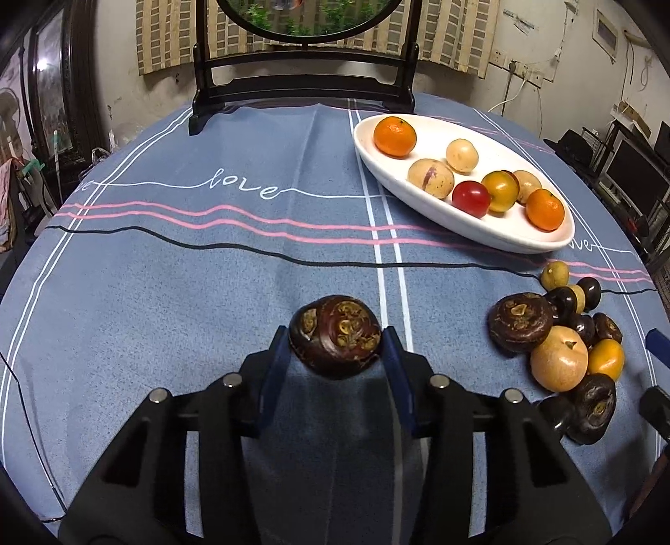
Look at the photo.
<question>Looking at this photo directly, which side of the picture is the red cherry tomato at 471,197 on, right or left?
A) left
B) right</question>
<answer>B</answer>
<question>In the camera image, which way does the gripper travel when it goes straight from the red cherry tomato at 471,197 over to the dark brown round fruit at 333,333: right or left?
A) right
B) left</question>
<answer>B</answer>
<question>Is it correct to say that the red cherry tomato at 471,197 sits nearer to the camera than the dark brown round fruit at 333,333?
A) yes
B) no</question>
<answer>B</answer>
